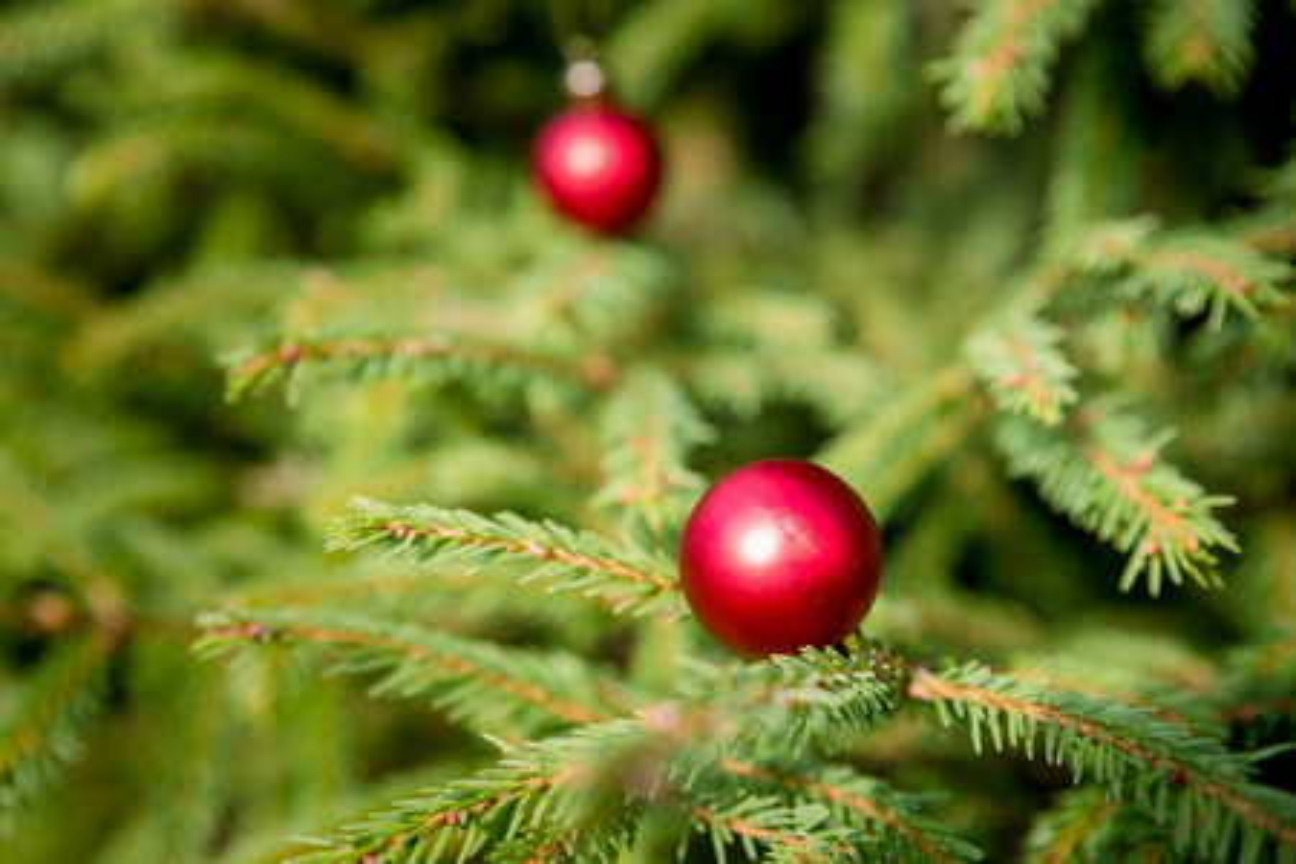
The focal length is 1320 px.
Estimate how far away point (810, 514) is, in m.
0.30
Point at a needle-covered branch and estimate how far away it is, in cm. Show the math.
Pixel: (433, 666)
Edges: (205, 617), (623, 709)
Span in pixels = √((623 - 205)² + (709 - 617)²) = 428 px
Physical span ≈ 11.0 cm
Distance = focal length × physical span / span in pixels = 1320 × 11.0 / 428 = 33.9 cm
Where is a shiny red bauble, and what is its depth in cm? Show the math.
Pixel: (781, 560)
Edges: (681, 577), (879, 540)
Span in pixels = √((879 - 681)² + (577 - 540)²) = 201 px
Physical span ≈ 4.5 cm
Distance = focal length × physical span / span in pixels = 1320 × 4.5 / 201 = 29.6 cm
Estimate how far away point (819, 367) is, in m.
0.46
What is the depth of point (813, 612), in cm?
29.4
